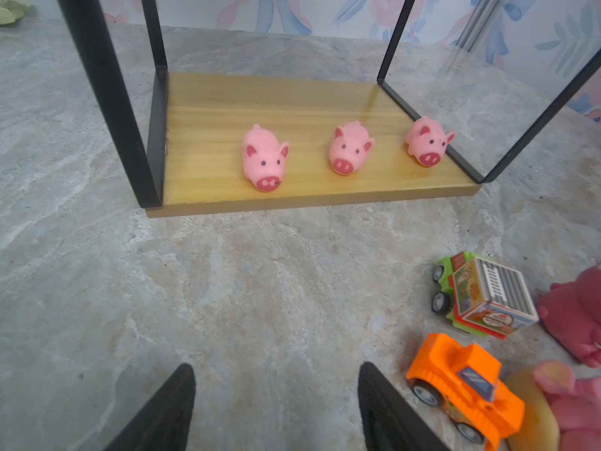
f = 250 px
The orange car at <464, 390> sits 4.8 inches from the camera.
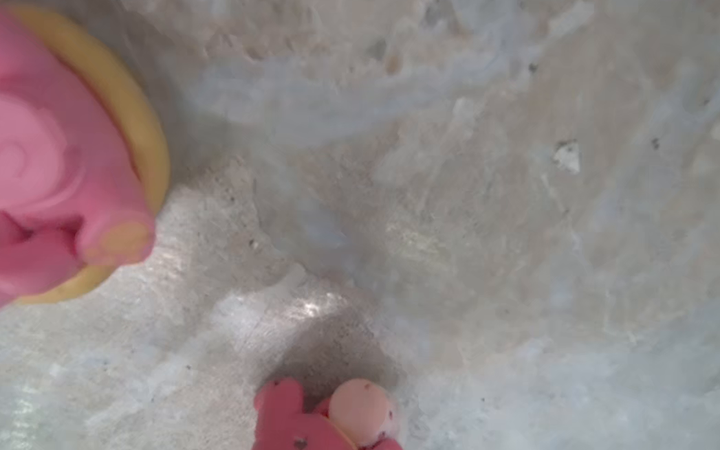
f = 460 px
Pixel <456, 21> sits 4.4 inches from the camera.
